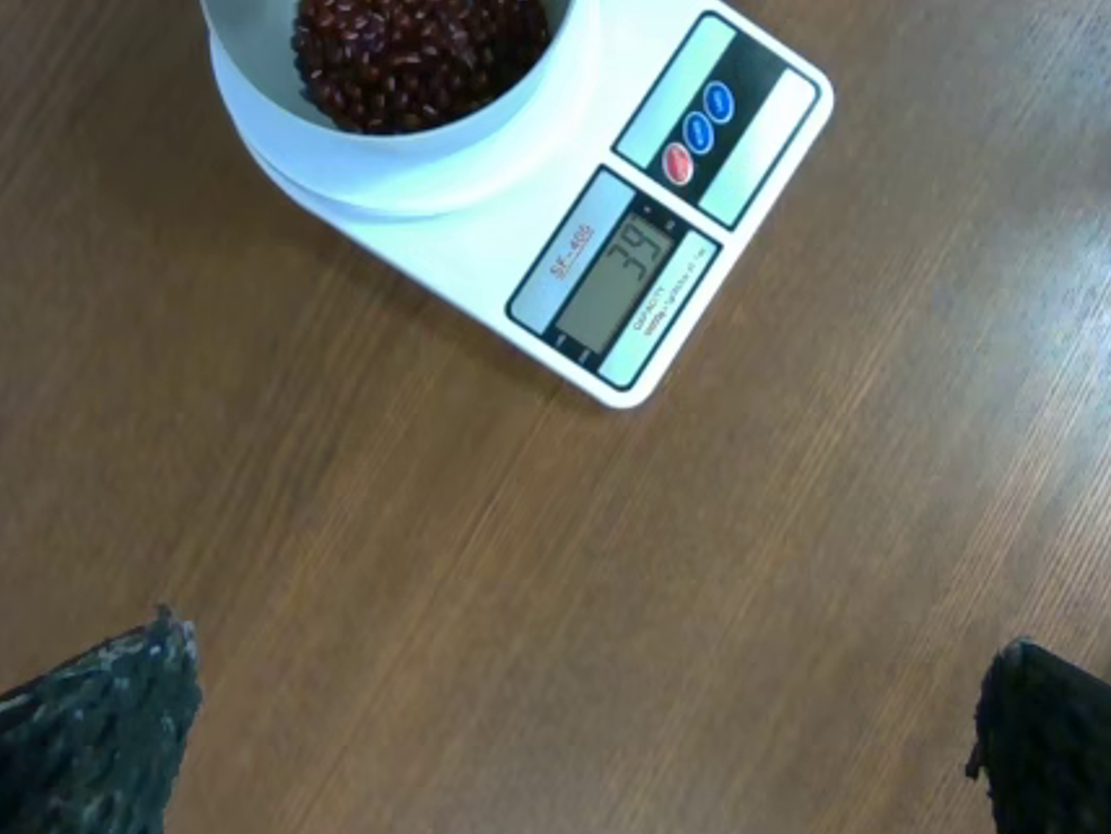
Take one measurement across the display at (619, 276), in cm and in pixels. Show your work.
Real span ≈ 5.2 cm
Edges: (576, 341), (653, 226)
Apparent span = √((653 − 576)² + (341 − 226)²) = 138 px
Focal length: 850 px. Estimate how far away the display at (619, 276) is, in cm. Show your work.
Distance from the camera = focal length × real span / apparent span = 850 × 5.2 / 138 = 32.0 cm
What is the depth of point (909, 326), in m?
0.330
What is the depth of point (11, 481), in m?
0.329
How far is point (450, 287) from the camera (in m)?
0.311
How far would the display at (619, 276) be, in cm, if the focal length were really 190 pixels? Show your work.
Distance from the camera = focal length × real span / apparent span = 190 × 5.2 / 138 = 7.2 cm
